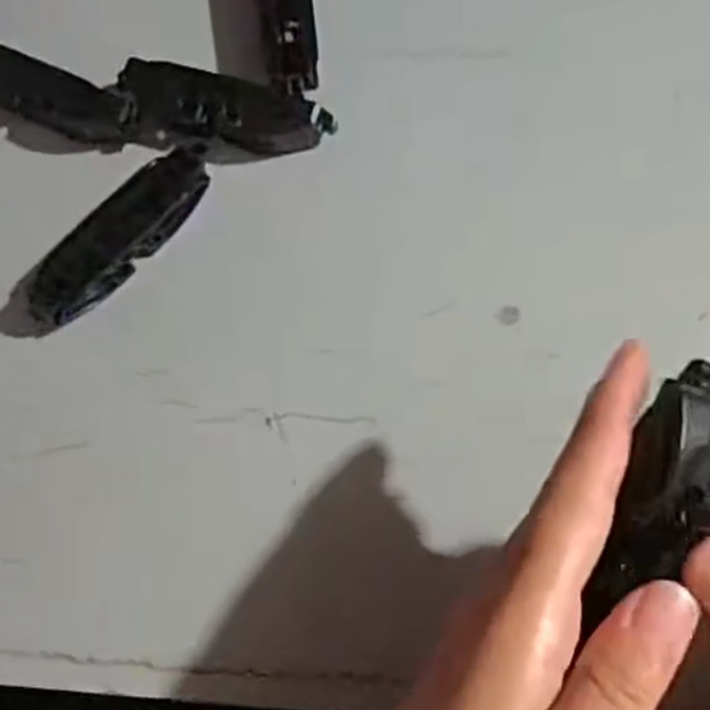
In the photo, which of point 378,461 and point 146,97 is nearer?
point 378,461

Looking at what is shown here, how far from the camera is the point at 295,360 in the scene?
0.32 meters

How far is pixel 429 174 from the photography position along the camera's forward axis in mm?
330

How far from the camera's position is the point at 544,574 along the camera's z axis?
20.1 centimetres

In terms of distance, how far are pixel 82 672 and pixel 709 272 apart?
0.24 metres

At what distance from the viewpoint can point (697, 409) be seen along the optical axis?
0.21m

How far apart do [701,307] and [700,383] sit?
95 mm

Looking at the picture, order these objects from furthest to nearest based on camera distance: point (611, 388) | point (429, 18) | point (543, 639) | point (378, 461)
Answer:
point (429, 18)
point (378, 461)
point (611, 388)
point (543, 639)

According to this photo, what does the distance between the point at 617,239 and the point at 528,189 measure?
1.37 inches

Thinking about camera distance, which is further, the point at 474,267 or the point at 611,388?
the point at 474,267

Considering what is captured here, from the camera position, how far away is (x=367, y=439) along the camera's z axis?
0.30 meters

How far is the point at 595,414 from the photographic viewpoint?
0.22m

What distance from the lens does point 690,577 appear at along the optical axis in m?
0.20

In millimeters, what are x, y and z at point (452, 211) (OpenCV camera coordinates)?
(34, -47, 325)

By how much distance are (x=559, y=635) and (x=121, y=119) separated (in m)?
0.25

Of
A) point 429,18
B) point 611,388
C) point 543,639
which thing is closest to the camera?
point 543,639

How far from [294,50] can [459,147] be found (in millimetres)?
69

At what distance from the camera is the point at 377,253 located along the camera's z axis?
12.73 inches

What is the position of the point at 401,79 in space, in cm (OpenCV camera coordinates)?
(1.6, -9.3, 33.8)

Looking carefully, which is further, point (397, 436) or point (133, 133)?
point (133, 133)

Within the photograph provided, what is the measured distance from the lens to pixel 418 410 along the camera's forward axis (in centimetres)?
30.5

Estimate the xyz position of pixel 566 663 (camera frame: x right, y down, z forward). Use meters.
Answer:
(0.048, 0.069, 0.197)
